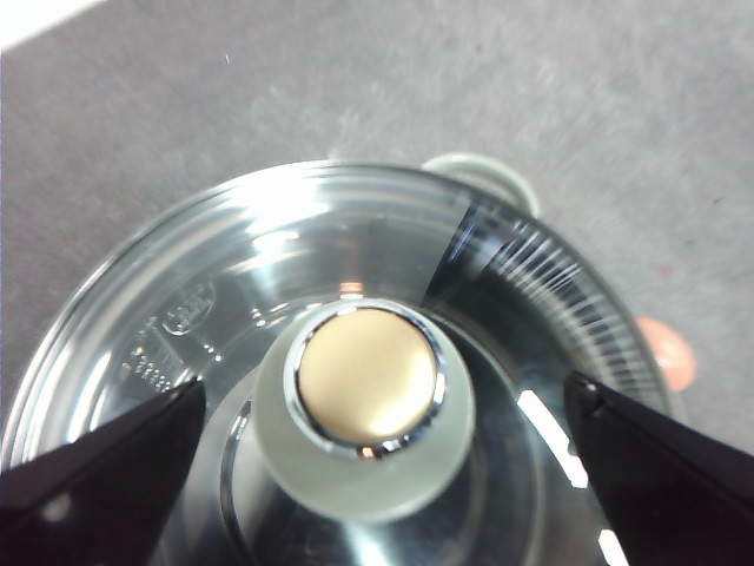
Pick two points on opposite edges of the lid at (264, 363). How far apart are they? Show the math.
Physical size ~ 23.9 cm
Edges: (32, 362), (653, 365)
Size in the image = sqrt((653 - 32)**2 + (365 - 362)**2) = 621 px
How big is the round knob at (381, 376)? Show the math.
Physical size ~ 3.9 cm
Edges: (298, 376), (436, 376)
Size in the image = 436 - 298 = 138 px
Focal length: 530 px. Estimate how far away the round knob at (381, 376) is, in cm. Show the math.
Distance from the camera = focal length * physical size / size in the image = 530 * 3.9 / 138 = 15.0 cm
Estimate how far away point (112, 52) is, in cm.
46.7
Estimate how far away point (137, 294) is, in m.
0.22
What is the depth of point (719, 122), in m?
0.47
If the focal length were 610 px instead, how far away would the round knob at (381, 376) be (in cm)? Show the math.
Distance from the camera = focal length * physical size / size in the image = 610 * 3.9 / 138 = 17.2 cm
